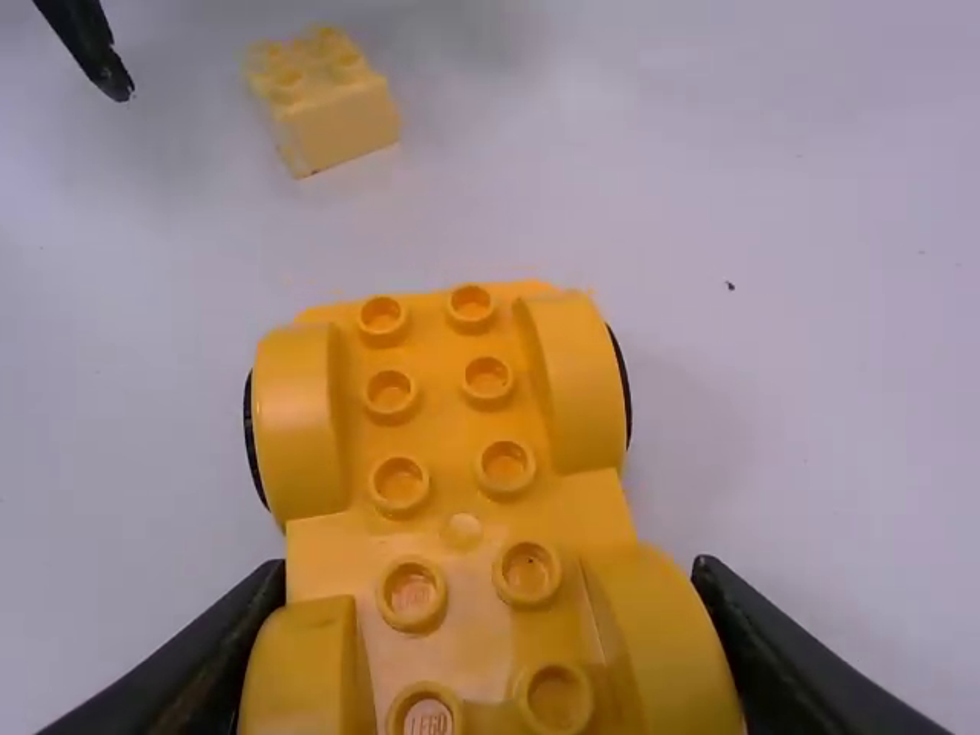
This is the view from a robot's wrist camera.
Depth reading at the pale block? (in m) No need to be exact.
0.16 m.
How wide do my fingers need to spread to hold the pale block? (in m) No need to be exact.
0.03 m.
